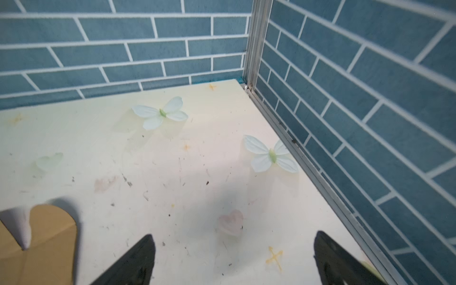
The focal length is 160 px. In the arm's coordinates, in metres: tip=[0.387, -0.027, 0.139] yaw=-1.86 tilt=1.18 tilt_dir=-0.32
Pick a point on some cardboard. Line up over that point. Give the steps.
Cardboard: at (51, 232)
Where the gripper would land: (223, 270)
Gap right in the picture ≈ -0.212 m
Gap up in the picture ≈ 0.036 m
Picture right, in the arm's axes = (cos(yaw), sin(yaw)) = (cos(-1.86), sin(-1.86)) = (-0.285, -0.958)
Picture up, in the arm's axes = (-sin(yaw), cos(yaw)) = (0.958, -0.285)
Move = gap right · picture right + gap up · picture up = -0.212 · (-0.285, -0.958) + 0.036 · (0.958, -0.285) = (0.095, 0.193) m
Goal = tip + move = (0.387, -0.027) + (0.095, 0.193) = (0.482, 0.166) m
Distance to move = √(0.095² + 0.193²) = 0.215 m
Lined up to begin with (within 0.02 m)? 0.215 ≥ 0.02, so no
